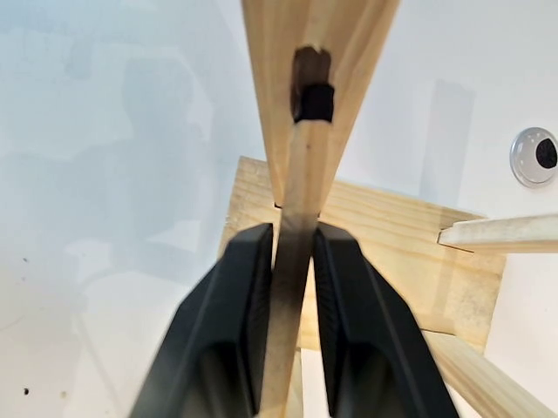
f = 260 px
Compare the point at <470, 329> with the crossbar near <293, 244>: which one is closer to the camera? the crossbar near <293, 244>
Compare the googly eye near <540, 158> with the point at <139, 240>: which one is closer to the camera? the point at <139, 240>
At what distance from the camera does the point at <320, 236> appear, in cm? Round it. 8 centimetres, roughly.
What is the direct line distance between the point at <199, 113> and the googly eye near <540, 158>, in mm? Roughly 317 millimetres.
